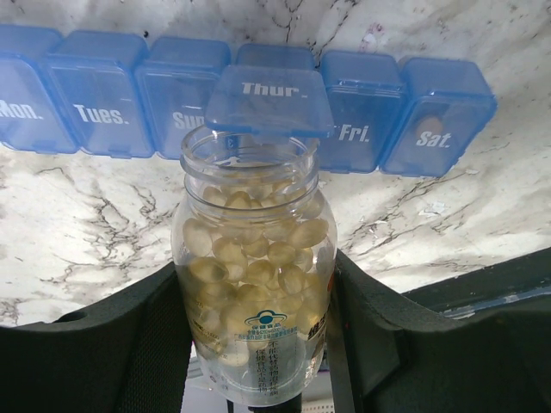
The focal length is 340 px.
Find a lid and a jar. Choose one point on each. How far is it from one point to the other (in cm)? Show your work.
Lid: pixel (267, 101), depth: about 7.8 cm
Jar: pixel (255, 230), depth: about 9.0 cm
Difference across the image: about 3.1 cm
Depth difference = 9.0 - 7.8 = 1.2 cm
Total distance = sqrt(difference across the image^2 + depth difference^2) = sqrt(3.1^2 + 1.2^2) = 3.3 cm
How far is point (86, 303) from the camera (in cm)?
31.7
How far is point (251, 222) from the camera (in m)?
0.089
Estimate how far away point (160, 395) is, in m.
0.091
